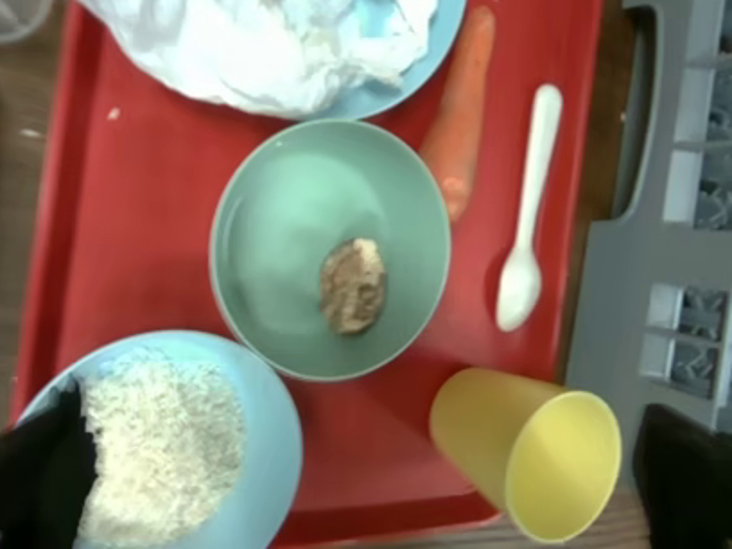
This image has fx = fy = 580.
(1) In the picture, is the mint-green bowl at (332, 183) further left or further right than the red tray at (149, 148)? Answer in JSON.
Solution: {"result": "right"}
(2) Hey, the gripper's getting a bit close to the light-blue bowl at (244, 522) — which way should it scoot sideways to back off? Answer in JSON.
Solution: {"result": "right"}
